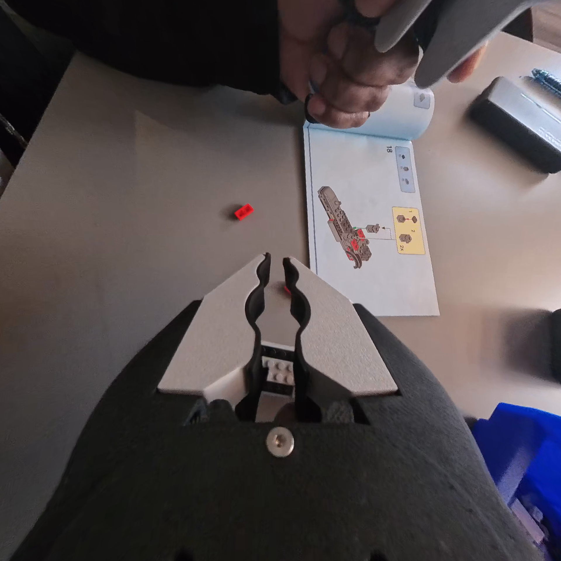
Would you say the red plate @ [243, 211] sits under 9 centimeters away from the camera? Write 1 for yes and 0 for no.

0

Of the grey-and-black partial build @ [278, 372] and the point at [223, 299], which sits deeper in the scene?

The grey-and-black partial build @ [278, 372].

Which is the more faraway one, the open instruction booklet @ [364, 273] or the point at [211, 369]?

The open instruction booklet @ [364, 273].

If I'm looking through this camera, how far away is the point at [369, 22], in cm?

About 13.1 centimeters.

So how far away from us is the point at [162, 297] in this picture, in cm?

About 18.7 centimeters.

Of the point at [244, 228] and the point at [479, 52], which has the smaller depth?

The point at [479, 52].

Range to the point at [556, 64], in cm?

About 35.2 centimeters.

